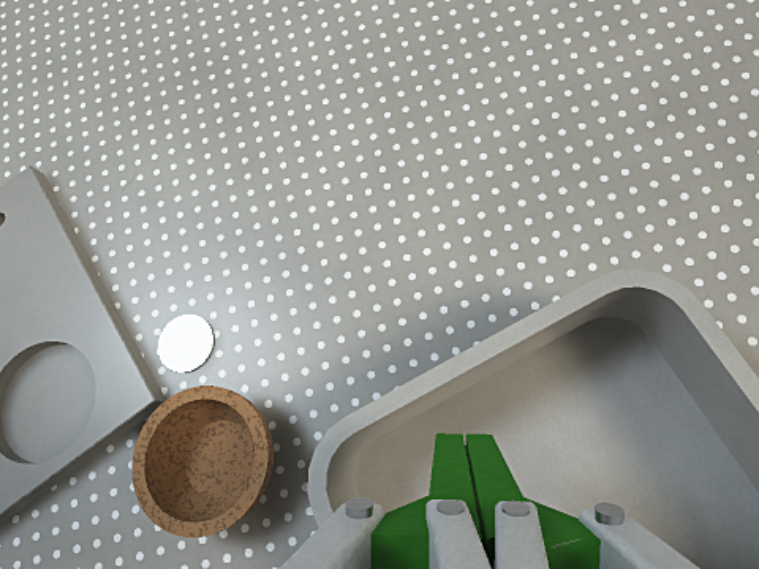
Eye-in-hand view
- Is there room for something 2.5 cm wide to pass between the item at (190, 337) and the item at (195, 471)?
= no
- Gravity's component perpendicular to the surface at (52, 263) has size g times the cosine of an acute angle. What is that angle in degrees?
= 0
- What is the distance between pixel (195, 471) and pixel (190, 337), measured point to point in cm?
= 5.2
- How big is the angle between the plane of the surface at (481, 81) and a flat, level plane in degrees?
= 0
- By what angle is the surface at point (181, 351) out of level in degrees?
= 0
